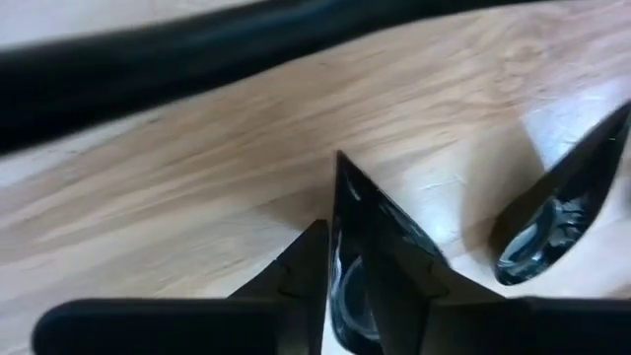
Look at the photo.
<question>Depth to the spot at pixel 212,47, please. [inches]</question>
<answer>3.0</answer>
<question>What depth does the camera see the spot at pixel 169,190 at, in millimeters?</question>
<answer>89</answer>
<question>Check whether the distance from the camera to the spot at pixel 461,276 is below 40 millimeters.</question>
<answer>No.</answer>
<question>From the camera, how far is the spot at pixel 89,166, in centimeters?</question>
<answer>8.0</answer>
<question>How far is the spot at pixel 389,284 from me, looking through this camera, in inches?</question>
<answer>3.0</answer>
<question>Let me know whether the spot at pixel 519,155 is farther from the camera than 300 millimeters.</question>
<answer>No.</answer>
